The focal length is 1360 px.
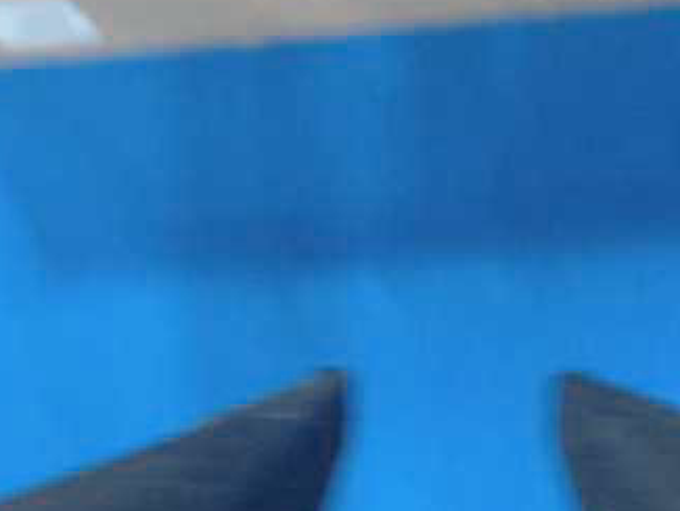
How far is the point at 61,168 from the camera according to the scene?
0.300 metres

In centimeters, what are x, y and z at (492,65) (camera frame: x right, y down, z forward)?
(3.3, -4.1, 29.5)

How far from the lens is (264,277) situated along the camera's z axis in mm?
296

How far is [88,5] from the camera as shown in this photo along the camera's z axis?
26.2 centimetres

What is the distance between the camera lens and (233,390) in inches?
11.60

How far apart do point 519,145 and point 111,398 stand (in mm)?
103

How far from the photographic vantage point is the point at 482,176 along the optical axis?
294mm

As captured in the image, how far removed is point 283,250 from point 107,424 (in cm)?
5.3

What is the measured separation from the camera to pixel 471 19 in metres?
0.293

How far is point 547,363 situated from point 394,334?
34 mm

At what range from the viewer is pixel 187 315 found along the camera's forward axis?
0.296 metres

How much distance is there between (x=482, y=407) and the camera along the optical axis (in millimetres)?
291

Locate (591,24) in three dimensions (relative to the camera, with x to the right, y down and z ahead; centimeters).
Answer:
(5.4, -5.0, 29.5)

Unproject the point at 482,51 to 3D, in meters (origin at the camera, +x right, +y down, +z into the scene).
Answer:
(0.031, -0.044, 0.296)

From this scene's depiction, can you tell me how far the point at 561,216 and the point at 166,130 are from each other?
0.286ft

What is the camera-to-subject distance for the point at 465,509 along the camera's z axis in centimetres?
29.0

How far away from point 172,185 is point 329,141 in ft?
0.115

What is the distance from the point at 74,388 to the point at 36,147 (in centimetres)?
5.2
